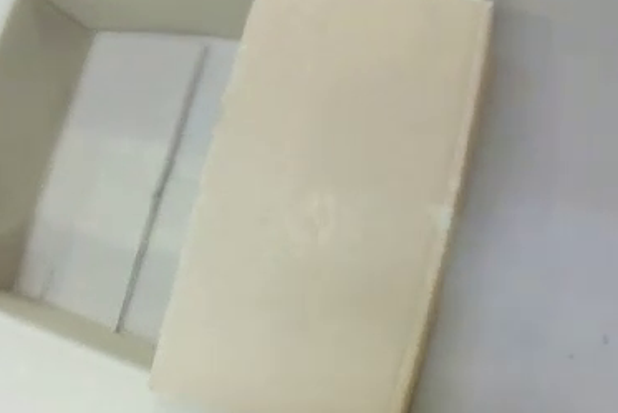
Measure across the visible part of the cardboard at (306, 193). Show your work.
Real size ≈ 12.4 cm
Endpoints: (205, 166), (450, 232)
Size in pixels = √((450 - 205)² + (232 - 166)²) = 254 px
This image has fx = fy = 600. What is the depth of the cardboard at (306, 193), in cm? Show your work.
Distance = focal length · real size / size in pixels = 600 · 12.4 / 254 = 29.3 cm
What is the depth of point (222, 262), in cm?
28.5
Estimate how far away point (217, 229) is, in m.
0.285
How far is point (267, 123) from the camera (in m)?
0.284
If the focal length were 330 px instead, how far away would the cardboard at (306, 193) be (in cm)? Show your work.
Distance = focal length · real size / size in pixels = 330 · 12.4 / 254 = 16.1 cm
